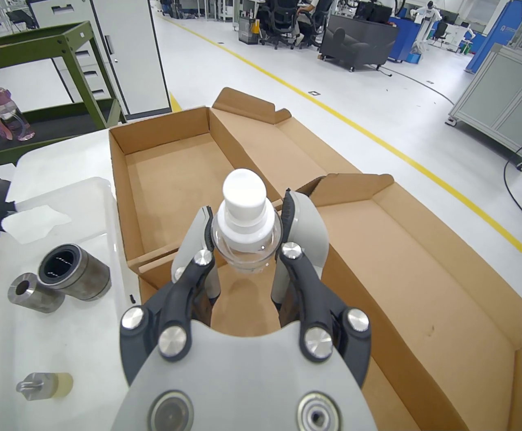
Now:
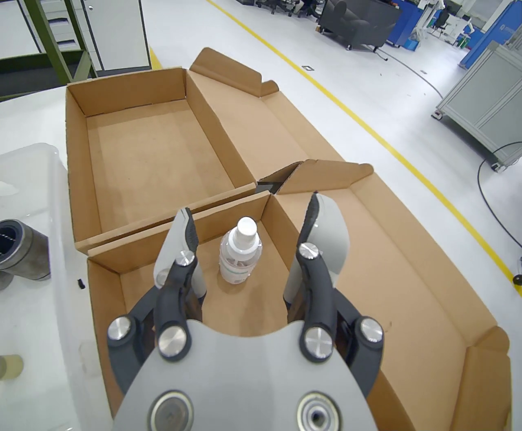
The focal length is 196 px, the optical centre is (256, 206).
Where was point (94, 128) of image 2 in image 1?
[132, 164]
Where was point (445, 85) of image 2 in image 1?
[454, 92]
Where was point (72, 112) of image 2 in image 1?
[115, 151]
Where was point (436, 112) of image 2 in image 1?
[450, 119]
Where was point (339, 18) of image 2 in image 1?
[339, 44]
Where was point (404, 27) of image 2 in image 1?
[404, 42]
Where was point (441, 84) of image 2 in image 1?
[450, 91]
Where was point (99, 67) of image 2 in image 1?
[126, 112]
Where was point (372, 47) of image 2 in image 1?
[374, 66]
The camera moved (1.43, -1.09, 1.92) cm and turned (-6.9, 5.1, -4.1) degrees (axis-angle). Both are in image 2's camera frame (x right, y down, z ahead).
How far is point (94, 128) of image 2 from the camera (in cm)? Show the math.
In image 1: (132, 164)
Lens distortion: too large to triangulate
Depth ≈ 35.4 cm
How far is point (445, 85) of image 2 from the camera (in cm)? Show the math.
In image 1: (454, 92)
Lens distortion: too large to triangulate
Depth ≈ 290.3 cm
